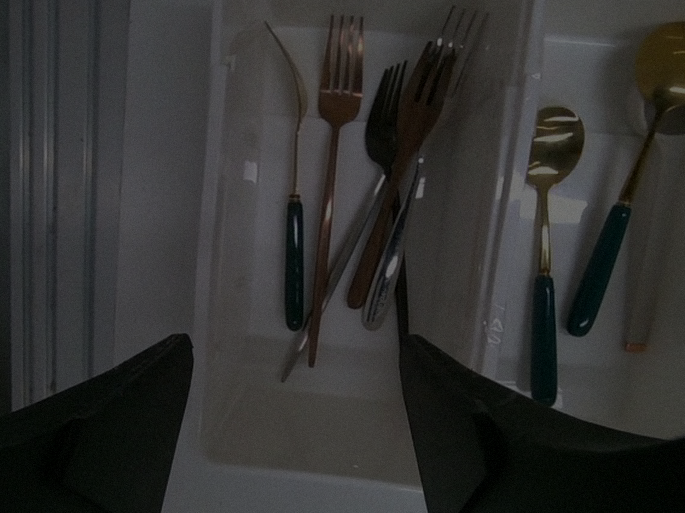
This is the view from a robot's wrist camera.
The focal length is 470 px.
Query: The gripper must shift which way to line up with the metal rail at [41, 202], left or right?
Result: left
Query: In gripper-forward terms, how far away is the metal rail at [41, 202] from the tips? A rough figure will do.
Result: 19 cm
